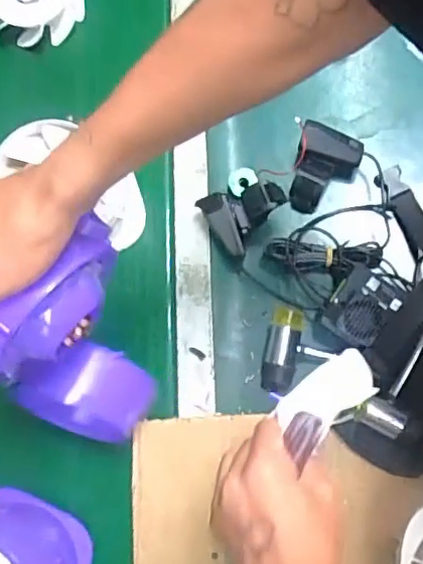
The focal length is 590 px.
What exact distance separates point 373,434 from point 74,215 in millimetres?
374

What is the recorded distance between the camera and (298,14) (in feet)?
0.97

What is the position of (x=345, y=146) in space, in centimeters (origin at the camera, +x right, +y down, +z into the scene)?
(14.9, -14.8, 62.8)

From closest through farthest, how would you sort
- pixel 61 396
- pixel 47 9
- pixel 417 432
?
pixel 61 396 < pixel 417 432 < pixel 47 9

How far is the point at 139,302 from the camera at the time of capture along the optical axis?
675mm

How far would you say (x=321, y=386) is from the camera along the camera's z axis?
0.41 meters

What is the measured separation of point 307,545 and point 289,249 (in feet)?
1.18

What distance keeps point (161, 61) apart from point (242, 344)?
1.248 feet

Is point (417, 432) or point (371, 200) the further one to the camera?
point (371, 200)

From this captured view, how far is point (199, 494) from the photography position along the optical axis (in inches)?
23.95

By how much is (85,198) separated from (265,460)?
7.49 inches

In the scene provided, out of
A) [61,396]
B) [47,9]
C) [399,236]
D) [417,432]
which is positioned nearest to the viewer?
[61,396]

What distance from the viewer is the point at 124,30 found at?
814mm

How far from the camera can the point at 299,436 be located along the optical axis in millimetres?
354

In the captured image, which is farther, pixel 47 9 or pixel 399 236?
pixel 47 9

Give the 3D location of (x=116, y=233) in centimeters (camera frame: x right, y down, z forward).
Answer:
(-9.9, -5.3, 65.1)

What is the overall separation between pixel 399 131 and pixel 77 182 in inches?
17.54

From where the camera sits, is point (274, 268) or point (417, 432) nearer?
point (417, 432)

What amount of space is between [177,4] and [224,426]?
509 mm

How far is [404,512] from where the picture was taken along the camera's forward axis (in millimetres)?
577

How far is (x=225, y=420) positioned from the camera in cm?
61.3

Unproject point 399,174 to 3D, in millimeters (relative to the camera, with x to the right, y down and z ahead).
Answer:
(218, -124, 656)

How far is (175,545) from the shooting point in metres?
0.60
